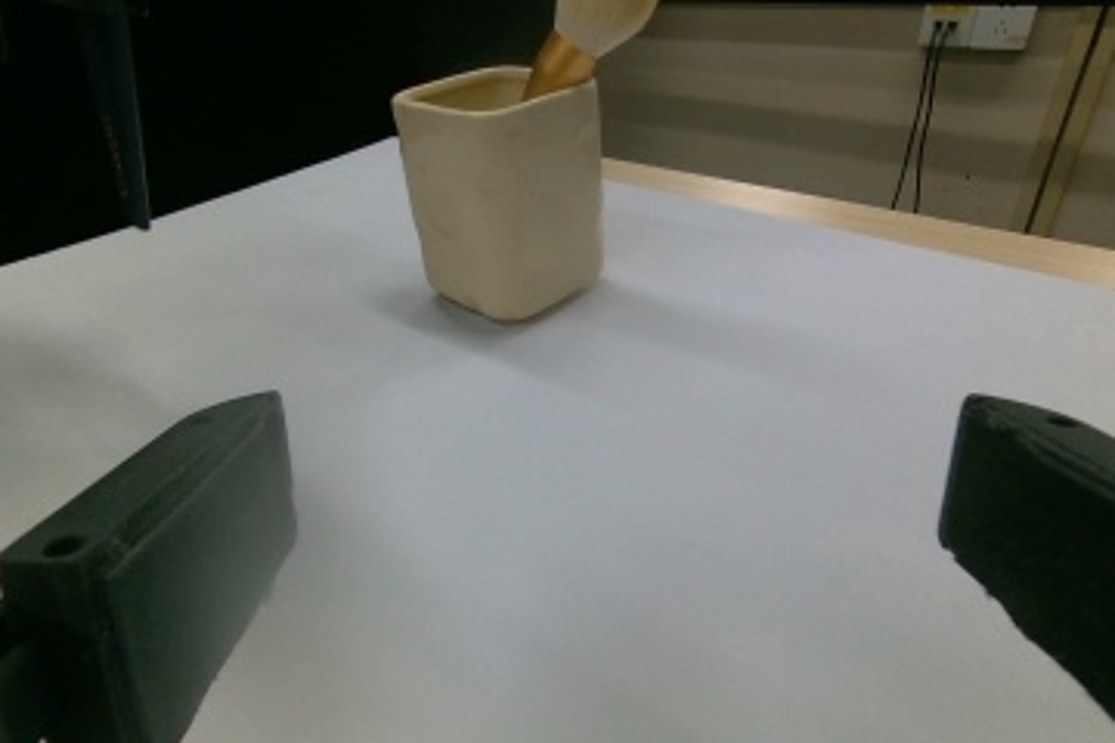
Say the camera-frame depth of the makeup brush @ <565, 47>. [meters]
It's about 0.306 m away.
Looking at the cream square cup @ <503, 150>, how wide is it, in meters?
Looks like 0.095 m.
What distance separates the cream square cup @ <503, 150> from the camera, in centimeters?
That's 29.4 cm.
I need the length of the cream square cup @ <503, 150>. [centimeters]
I'd put the cream square cup @ <503, 150> at 13.6 cm.
